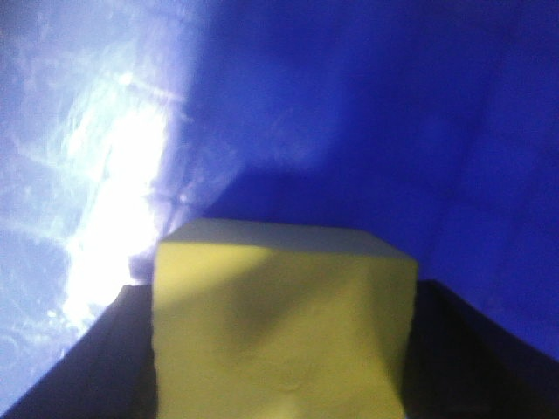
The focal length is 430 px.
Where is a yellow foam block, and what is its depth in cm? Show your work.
Location: (282, 322)
Opposite edges: (154, 319), (410, 319)
Size in the image = 410 - 154 = 256 px
True size ≈ 5.1 cm
Depth = focal length * true size / size in the image = 430 * 5.1 / 256 = 8.6 cm
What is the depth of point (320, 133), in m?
0.124
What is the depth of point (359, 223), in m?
0.127
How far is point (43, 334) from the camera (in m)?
0.122
